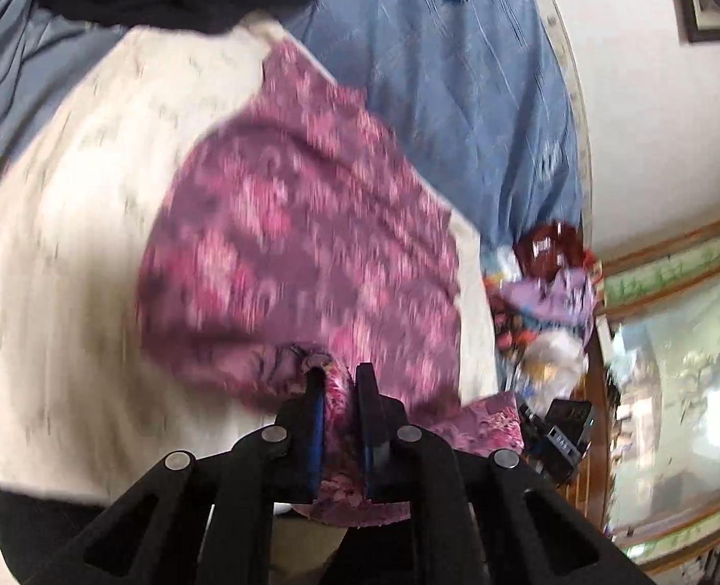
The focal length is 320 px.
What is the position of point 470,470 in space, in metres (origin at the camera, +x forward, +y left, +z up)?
(0.068, -0.029, -0.046)

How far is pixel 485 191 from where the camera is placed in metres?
0.61

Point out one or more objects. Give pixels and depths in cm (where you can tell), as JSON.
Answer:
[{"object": "cream cloth", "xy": [59, 263]}, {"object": "purple patterned garment", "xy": [300, 242], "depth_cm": 23.4}]

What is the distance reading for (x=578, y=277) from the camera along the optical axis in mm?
752

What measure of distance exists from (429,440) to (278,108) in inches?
11.19

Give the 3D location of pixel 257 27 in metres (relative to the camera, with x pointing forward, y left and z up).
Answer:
(0.284, 0.127, 0.344)

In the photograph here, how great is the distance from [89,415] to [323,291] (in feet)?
0.61

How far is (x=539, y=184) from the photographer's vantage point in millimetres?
630

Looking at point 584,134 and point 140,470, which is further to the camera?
point 584,134

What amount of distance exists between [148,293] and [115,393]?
0.06 meters

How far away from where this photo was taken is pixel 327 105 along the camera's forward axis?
326 millimetres

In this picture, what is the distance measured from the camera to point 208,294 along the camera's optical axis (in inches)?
6.34

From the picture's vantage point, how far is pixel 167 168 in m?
0.16

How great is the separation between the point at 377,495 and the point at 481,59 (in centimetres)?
53.6

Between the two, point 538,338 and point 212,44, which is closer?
point 212,44

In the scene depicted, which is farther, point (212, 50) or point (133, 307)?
point (212, 50)

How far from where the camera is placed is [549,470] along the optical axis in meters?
0.29

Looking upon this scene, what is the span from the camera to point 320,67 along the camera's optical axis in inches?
14.19
